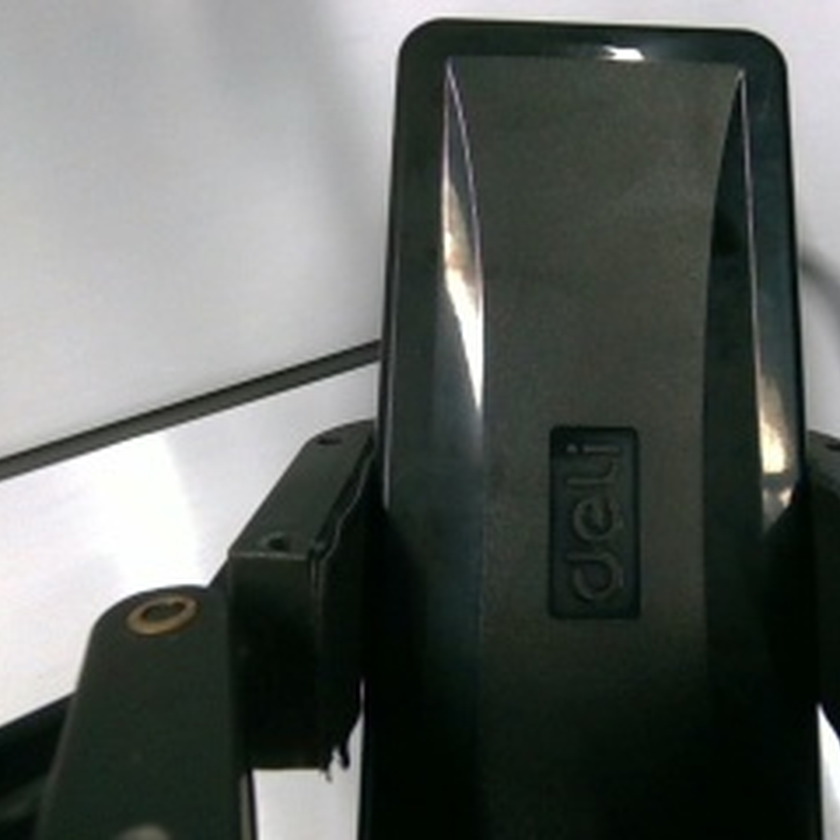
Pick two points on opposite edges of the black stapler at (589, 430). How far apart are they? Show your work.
Real size: about 4.4 cm
Endpoints: (379, 430), (799, 430)
Size in pixels = 799 - 379 = 420 px
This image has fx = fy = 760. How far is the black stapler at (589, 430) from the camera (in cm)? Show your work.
Distance = focal length * real size / size in pixels = 760 * 4.4 / 420 = 8.0 cm
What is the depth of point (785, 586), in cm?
7.6
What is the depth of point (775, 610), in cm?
7.6
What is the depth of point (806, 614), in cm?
7.6
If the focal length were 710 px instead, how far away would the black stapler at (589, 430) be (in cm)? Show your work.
Distance = focal length * real size / size in pixels = 710 * 4.4 / 420 = 7.4 cm
